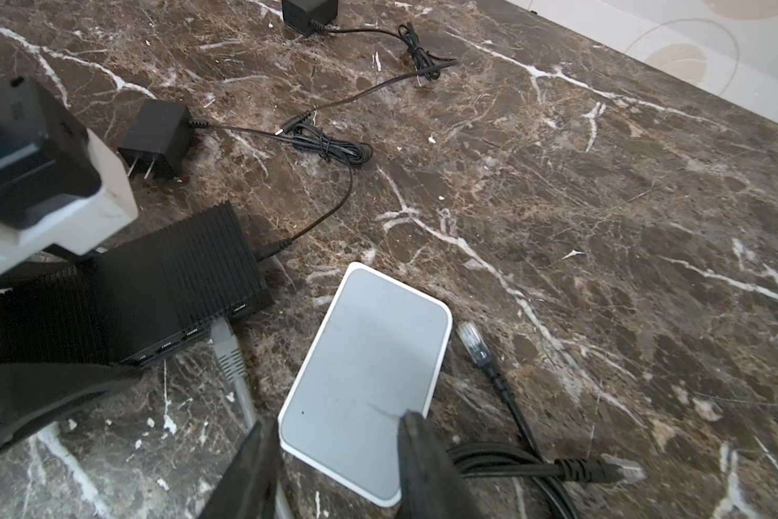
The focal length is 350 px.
Question: If the end effector travels 1 inch straight along where it's pointed, does it stop short of the white box at [370, 356]? Reply YES or NO.
Answer: YES

Question: How far does the white box at [370, 356] sit to either side of the jaws?
Answer: Lining my fingers up with the white box at [370, 356] takes a sideways move of 0.7 inches to the right.

